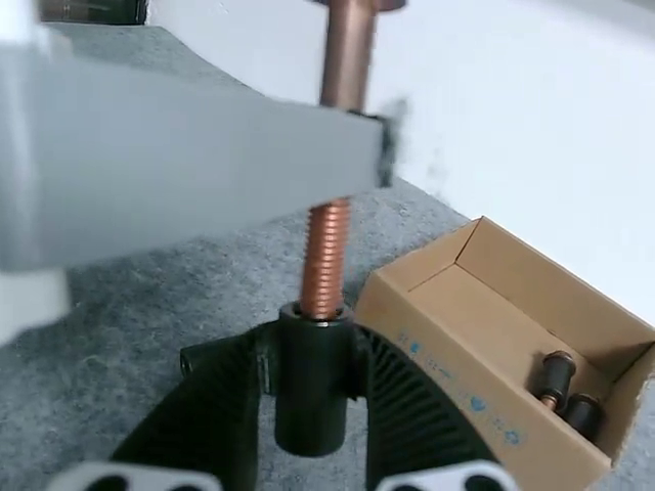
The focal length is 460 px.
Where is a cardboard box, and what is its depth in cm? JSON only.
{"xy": [476, 306], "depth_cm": 36.0}
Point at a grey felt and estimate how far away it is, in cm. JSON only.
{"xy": [83, 377], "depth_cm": 22.0}
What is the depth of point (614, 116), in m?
0.381
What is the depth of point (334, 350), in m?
0.110
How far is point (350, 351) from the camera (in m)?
0.115
